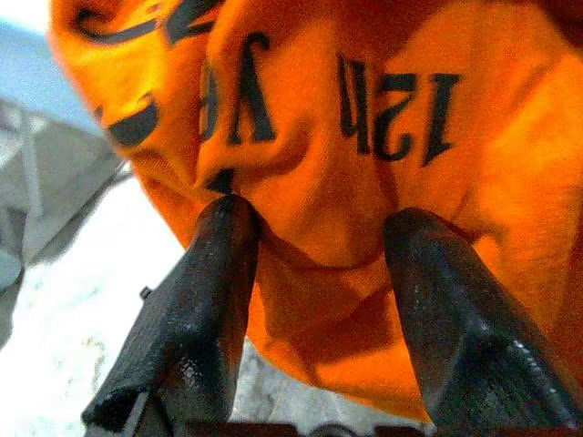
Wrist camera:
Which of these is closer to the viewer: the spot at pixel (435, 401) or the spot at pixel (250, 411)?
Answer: the spot at pixel (435, 401)
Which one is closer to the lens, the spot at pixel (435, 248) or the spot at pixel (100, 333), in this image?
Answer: the spot at pixel (435, 248)
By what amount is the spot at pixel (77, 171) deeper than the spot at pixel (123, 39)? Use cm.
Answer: around 77.2 centimeters
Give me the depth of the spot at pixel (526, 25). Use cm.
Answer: around 8.0 centimeters
